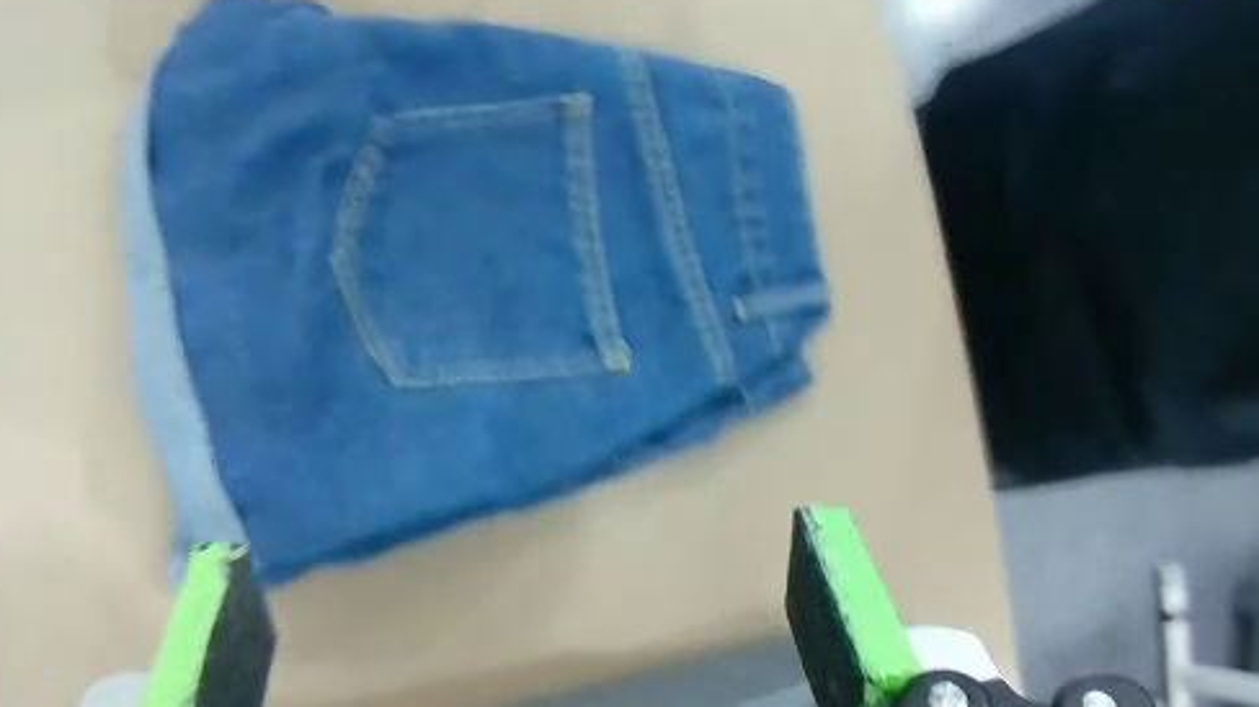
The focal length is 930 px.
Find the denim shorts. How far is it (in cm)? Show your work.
Position in the image: (460, 269)
Opposite edges: (425, 25), (514, 507)
Span in the image = √((514 - 425)² + (507 - 25)²) = 490 px
Real span ≈ 21.1 cm
Depth = focal length × real span / span in the image = 930 × 21.1 / 490 = 40.0 cm
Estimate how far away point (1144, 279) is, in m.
0.50
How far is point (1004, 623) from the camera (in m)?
0.52
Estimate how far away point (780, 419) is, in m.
0.48
